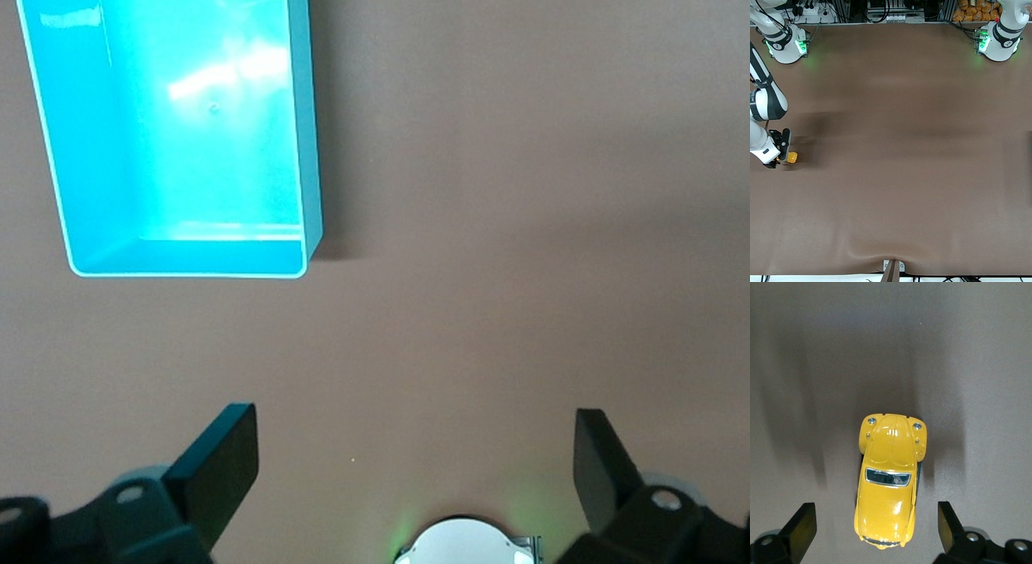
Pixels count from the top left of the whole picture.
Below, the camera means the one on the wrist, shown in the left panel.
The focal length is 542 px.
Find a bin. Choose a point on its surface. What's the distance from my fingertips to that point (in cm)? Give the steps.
Where the fingertips would meet: pixel (416, 439), depth ≈ 16.4 cm
Bin: pixel (174, 94), depth ≈ 59.5 cm
Ahead = object depth − fingertip depth = 59.5 − 16.4 = 43.1 cm
Right of the fingertips ≈ -29.6 cm
Down from the fingertips ≈ -21.6 cm
Total distance = √(ahead² + right² + down²) = √(43.1² + (-29.6)² + (-21.6)²) = 56.6 cm
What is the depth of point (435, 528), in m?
0.712
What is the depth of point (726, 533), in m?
0.102
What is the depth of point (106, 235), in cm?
59.2
